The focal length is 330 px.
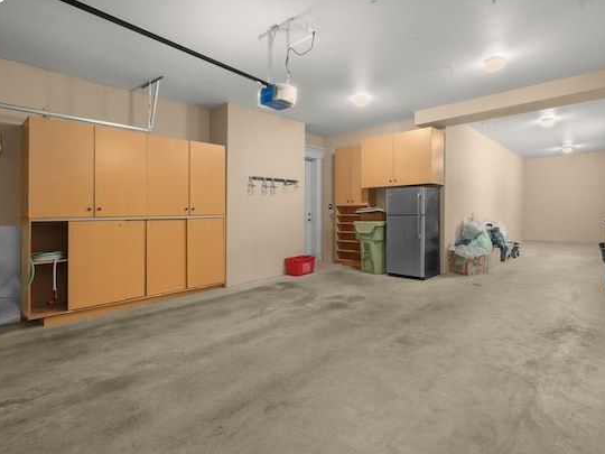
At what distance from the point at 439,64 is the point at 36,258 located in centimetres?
474

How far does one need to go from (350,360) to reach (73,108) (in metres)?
4.20

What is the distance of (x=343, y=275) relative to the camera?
18.9 feet

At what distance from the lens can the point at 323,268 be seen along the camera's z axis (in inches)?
253

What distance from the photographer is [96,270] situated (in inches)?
143

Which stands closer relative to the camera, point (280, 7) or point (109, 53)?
point (280, 7)

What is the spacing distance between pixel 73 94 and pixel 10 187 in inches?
50.5

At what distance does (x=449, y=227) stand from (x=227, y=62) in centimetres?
450

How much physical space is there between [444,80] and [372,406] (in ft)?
13.0

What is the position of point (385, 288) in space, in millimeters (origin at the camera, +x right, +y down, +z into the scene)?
(1215, 893, 4723)

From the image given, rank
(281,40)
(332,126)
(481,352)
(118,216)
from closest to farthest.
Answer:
1. (481,352)
2. (281,40)
3. (118,216)
4. (332,126)

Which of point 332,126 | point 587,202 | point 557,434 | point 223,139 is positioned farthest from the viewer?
point 587,202

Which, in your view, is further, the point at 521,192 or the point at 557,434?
the point at 521,192

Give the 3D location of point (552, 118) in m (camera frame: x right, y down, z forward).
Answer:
(4.66, -2.02, 5.96)

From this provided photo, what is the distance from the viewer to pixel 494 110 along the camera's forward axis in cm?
460

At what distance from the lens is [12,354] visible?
2666mm

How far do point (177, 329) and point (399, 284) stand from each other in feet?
10.6

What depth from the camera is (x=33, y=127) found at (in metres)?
3.25

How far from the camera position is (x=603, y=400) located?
6.03 feet

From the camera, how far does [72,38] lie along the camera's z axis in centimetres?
317

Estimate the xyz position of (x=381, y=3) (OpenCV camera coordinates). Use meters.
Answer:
(0.64, -1.81, 2.65)

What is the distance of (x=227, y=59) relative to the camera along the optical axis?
11.9 ft

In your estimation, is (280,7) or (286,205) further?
(286,205)
